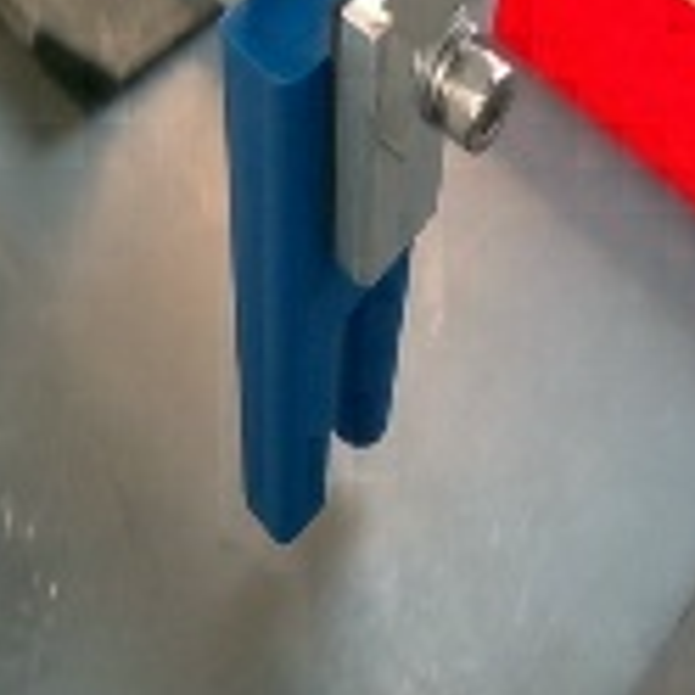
Would you say the point at (159,479) sits under 5 in away from the camera?
=> No
Looking at this photo, is the point at (277,383) or the point at (159,92) farther from where the picture was taken? Reply in plain English.
=> The point at (159,92).
Would you say the point at (496,552) lies more than 4 in from where the camera is?
=> Yes
So how far away from us is the point at (221,277) in this picture? [inches] No need to be exact. Reply in plain English.
=> Looks like 10 in.
Judging from the image, how far is the point at (496,552) from the point at (271,395)? [inches] No need to be exact. Reply in plain English.
=> About 3 in.
the depth at the point at (557,540)? [inches] No need to be exact. Reply in plain English.
=> Looks like 9 in.
Estimate depth: the point at (271,395). [inches] No need to be exact. Reply in plain English.
=> 7 in, roughly.
What is the Euclidean distance between the point at (221,277) and the point at (277,383)? [inches] No need to be exact. Reply in plain English.
=> Best guess: 4 in.
